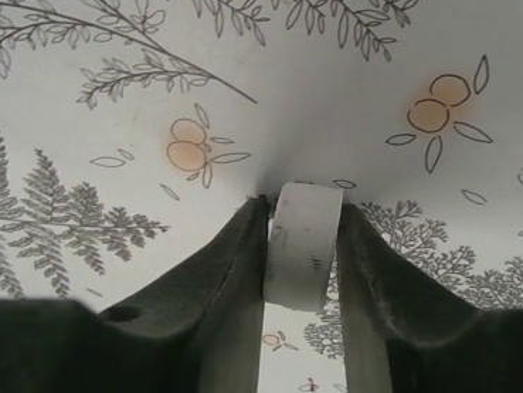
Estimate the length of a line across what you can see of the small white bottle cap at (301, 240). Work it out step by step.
True span ≈ 3.3 cm
Edges: (290, 308), (311, 185)
Span in pixels = √((311 − 290)² + (308 − 185)²) = 125 px
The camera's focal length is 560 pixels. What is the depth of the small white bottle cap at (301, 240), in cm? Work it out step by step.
Depth = focal length × true span / span in pixels = 560 × 3.3 / 125 = 14.8 cm
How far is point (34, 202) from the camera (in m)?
0.159
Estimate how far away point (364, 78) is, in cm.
12.6
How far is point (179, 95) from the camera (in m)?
0.133
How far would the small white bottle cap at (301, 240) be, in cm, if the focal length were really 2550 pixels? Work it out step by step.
Depth = focal length × true span / span in pixels = 2550 × 3.3 / 125 = 67.3 cm
